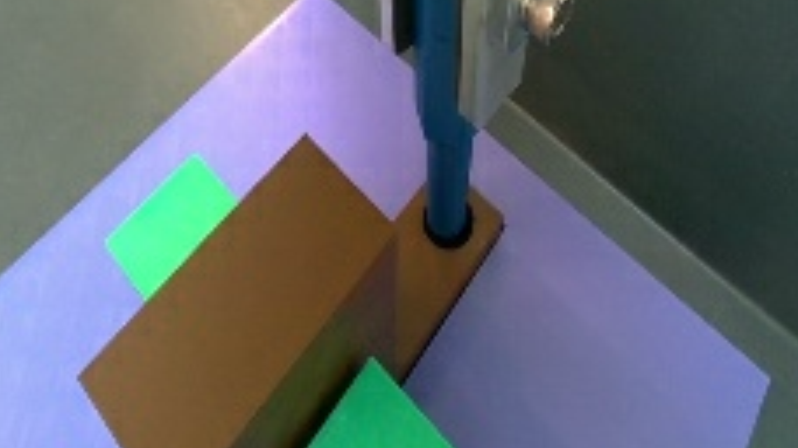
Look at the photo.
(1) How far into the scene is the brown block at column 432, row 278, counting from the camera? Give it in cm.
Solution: The distance between the lens and the brown block at column 432, row 278 is 19.4 centimetres.
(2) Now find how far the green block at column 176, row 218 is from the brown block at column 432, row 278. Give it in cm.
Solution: Going straight from the brown block at column 432, row 278 to the green block at column 176, row 218 covers 8.6 centimetres.
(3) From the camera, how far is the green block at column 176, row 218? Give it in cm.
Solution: The estimated depth of the green block at column 176, row 218 from the camera is 14.8 centimetres.
